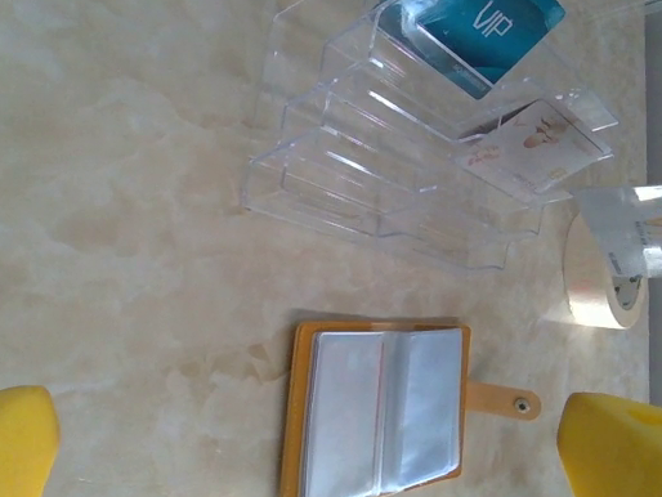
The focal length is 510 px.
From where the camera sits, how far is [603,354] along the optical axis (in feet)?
1.826

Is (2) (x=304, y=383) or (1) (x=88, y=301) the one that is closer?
(1) (x=88, y=301)

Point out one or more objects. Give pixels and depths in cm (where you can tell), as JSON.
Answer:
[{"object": "blue card", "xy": [486, 9], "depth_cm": 22.0}, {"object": "clear stand", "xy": [389, 164]}]

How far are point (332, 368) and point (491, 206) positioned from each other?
205mm

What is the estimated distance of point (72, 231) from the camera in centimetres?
19.1

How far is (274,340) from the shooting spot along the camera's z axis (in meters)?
0.258

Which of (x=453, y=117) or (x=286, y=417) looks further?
(x=453, y=117)

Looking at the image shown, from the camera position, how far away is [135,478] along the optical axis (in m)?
0.208

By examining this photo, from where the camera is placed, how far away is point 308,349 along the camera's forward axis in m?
0.264

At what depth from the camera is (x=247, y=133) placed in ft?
0.808

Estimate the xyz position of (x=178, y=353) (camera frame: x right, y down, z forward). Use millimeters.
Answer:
(-67, 46, 221)

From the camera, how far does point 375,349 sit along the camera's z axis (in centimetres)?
29.5

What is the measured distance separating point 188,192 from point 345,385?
0.135m

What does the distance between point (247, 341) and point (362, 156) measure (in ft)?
0.424

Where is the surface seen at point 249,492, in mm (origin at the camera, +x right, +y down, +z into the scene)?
(-40, 119, 247)

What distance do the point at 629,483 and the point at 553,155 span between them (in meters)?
0.251

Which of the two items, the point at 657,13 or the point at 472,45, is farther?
the point at 657,13

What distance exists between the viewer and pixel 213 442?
233 mm
